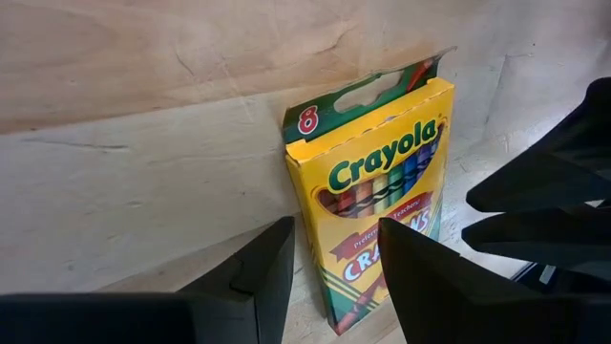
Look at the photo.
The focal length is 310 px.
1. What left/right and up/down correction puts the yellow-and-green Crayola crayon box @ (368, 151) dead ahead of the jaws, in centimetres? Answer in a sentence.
The move is 1.0 centimetres right and 2.8 centimetres up.
